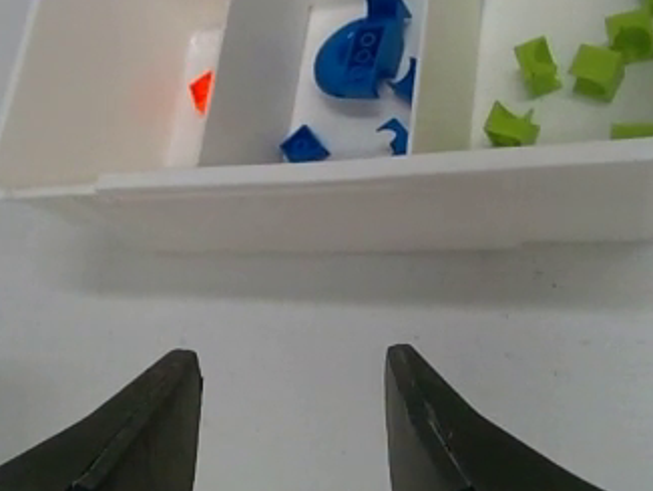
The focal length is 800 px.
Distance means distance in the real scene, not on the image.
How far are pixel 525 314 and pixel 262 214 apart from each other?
10.6cm

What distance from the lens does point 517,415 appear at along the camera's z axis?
289mm

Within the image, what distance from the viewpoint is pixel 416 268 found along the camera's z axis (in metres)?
0.325

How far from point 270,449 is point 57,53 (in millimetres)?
195

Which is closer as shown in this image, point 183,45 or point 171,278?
point 171,278

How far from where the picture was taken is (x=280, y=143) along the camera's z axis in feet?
1.181

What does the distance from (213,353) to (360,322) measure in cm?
7.2

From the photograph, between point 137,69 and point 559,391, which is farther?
point 137,69

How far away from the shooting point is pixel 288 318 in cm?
34.4

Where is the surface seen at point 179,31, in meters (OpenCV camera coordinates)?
(-0.077, -0.112, 0.417)

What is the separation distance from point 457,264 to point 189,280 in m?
0.130

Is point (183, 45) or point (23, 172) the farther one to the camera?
point (183, 45)

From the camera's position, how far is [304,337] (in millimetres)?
338

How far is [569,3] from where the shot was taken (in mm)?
328

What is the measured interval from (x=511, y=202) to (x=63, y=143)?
0.203m

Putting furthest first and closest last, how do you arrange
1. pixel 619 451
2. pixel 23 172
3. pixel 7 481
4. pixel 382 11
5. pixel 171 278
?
1. pixel 171 278
2. pixel 382 11
3. pixel 23 172
4. pixel 619 451
5. pixel 7 481

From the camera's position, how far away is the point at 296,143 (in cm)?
35.2

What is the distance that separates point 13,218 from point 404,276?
0.789 feet

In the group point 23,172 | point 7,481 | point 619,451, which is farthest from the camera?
point 23,172

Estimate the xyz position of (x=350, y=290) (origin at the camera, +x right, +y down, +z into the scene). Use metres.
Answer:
(0.010, 0.019, 0.335)

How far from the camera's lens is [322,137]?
35.9 cm

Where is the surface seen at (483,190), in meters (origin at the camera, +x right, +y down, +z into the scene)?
(0.047, -0.017, 0.242)

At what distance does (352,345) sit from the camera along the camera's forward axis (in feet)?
1.071
